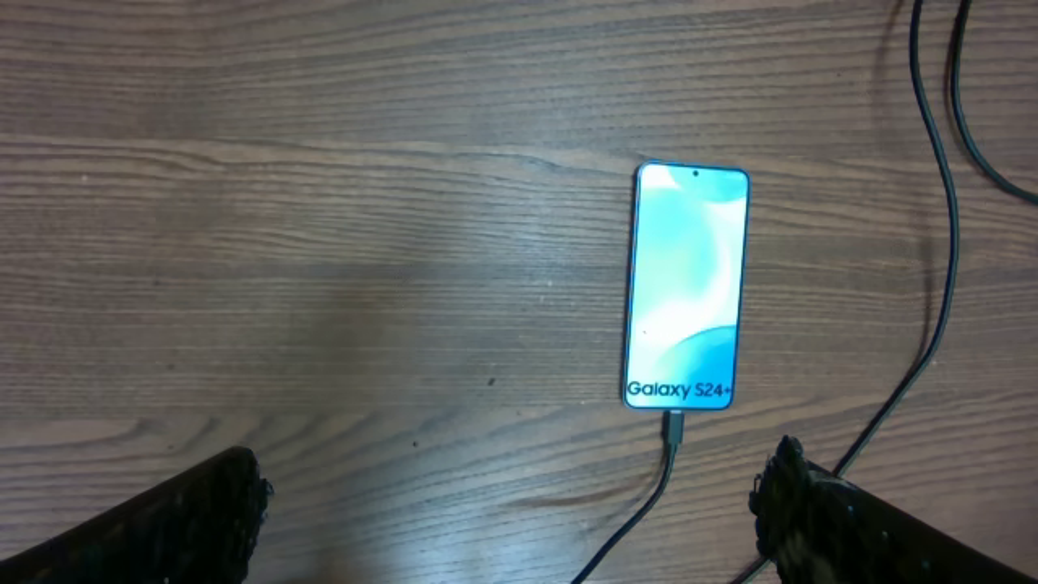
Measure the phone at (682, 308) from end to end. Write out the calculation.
True size: about 15.6 cm
Endpoints: (675, 408), (694, 165)
Size in the image = sqrt((694 - 675)^2 + (408 - 165)^2) = 244 px
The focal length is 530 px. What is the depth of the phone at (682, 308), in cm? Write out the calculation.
Distance from the camera = focal length * true size / size in the image = 530 * 15.6 / 244 = 33.9 cm
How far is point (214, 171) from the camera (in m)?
0.303
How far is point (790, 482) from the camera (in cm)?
9.1
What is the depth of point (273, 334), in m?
0.314
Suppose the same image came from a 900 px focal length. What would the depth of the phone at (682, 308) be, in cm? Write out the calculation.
Distance from the camera = focal length * true size / size in the image = 900 * 15.6 / 244 = 57.5 cm
